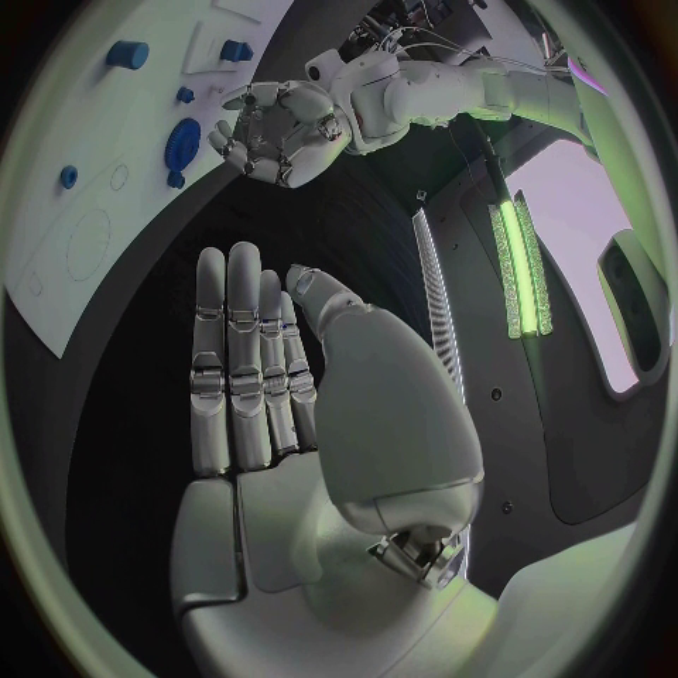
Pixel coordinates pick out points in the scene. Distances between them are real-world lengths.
[request] dist the spot at (486, 414) to the spot at (171, 235)?
[reply] 2.03 m
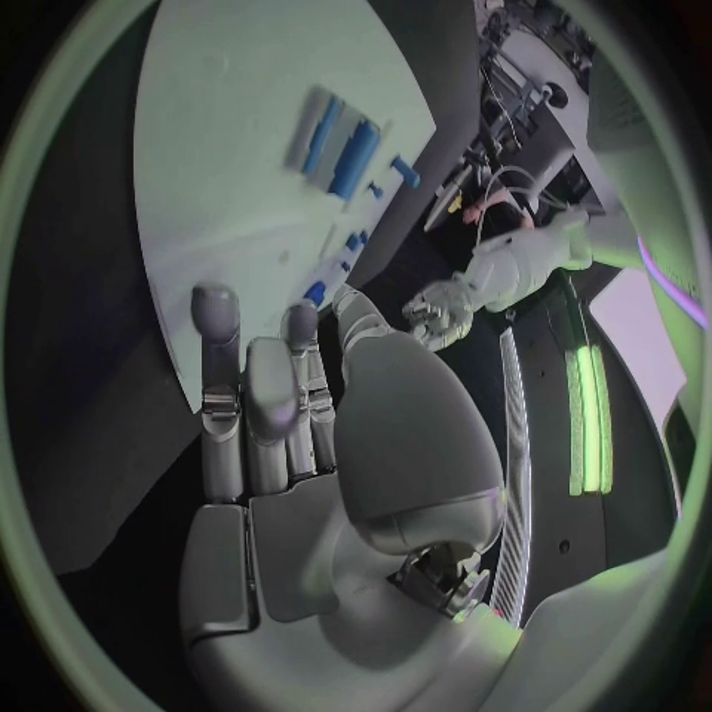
[request] dist the spot at (304, 246) to the cylinder near (355, 156)?
[reply] 0.11 m
